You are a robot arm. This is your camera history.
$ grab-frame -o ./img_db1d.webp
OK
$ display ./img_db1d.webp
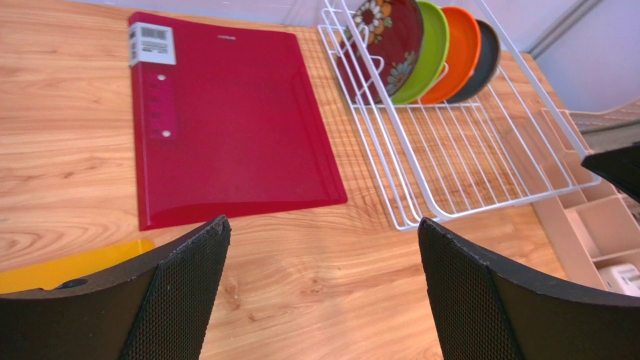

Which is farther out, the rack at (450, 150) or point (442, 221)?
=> the rack at (450, 150)
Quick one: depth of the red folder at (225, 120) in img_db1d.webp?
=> 16.6 inches
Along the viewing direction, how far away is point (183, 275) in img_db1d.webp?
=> 3.9 inches
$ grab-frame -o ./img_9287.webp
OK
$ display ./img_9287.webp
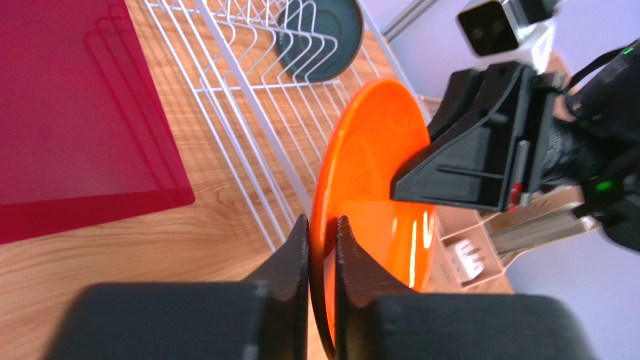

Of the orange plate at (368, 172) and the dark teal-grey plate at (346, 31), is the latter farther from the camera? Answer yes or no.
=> yes
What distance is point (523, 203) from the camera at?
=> 8.5 inches
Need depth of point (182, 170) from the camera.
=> 12.7 inches
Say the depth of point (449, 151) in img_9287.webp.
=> 8.1 inches
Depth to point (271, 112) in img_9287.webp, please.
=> 17.3 inches
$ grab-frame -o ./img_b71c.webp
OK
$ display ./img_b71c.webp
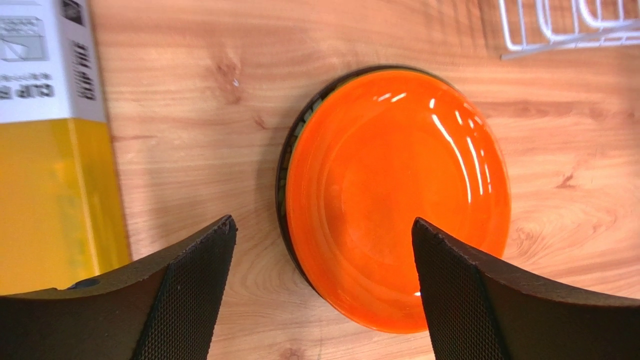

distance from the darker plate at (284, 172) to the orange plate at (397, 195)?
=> 3.1 inches
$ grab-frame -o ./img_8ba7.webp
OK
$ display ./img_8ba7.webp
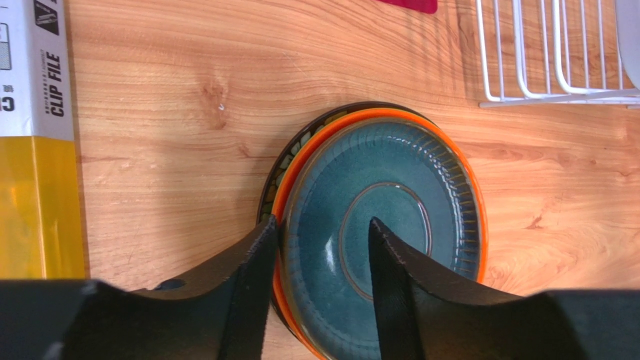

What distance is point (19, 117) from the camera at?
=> 5.0 inches
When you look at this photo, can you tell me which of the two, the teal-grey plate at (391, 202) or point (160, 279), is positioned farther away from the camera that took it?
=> the teal-grey plate at (391, 202)
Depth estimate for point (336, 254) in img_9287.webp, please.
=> 3.8 inches
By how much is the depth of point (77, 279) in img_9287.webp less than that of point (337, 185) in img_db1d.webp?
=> 7.9 inches
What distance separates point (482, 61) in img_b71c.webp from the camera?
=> 9.8 inches
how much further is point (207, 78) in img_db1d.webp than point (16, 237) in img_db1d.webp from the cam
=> 5.8 inches
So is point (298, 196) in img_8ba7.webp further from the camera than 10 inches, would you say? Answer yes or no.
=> no
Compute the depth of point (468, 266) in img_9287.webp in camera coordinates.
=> 19.7 inches
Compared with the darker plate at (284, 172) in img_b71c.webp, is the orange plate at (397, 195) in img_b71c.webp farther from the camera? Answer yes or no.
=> yes
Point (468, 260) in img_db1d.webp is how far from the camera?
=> 3.8 inches
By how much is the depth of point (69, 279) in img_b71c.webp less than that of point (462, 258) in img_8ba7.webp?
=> 2.4 inches
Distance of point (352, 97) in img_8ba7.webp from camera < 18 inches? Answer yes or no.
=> yes
